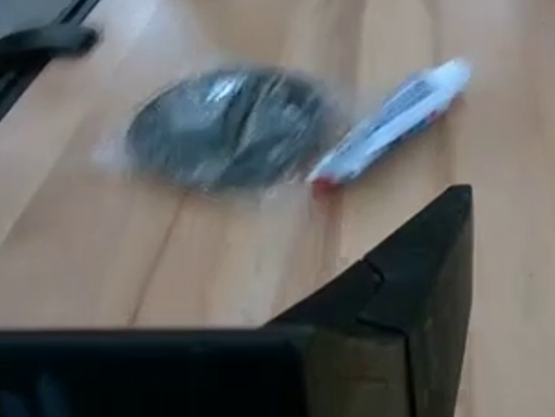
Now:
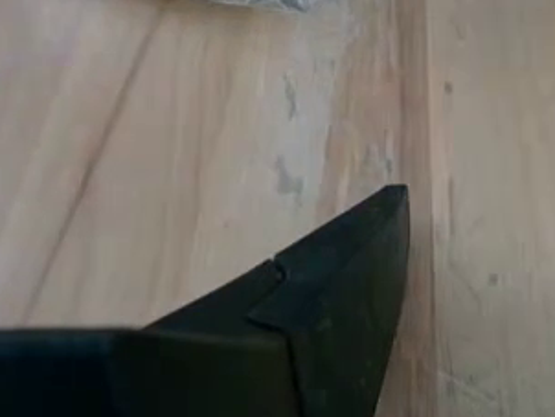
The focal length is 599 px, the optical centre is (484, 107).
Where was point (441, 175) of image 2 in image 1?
hidden
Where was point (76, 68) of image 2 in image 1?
[127, 242]
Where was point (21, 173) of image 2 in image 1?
[95, 310]
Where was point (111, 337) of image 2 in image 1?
on the gripper
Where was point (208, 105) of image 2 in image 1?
[207, 268]
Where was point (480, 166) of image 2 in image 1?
hidden
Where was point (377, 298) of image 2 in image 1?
on the gripper
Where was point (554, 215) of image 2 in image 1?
hidden
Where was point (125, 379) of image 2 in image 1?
on the gripper
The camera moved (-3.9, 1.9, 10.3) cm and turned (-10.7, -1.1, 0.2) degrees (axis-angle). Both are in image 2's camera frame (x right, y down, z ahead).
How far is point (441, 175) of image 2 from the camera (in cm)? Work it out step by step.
In image 1: hidden, so can't triangulate
Estimated depth ≈ 12.1 cm
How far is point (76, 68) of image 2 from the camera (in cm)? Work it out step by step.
In image 1: (127, 242)
Lens distortion: small
With the camera's turn undone = (127, 242) rotated by (10.7, 1.1, -0.2) degrees = (151, 128)
Shift in x = 151 - 76 = 75 px
Pixels from centre = 151 - 484 = -333 px
Depth = (focal length * move right - pixels from centre * move ahead) / shift = (599 * (-3.9) - (-333) * 10.3) / 75 = (-2336.1 - (-3429.9)) / 75 = 1093.8 / 75 = 14.6 cm
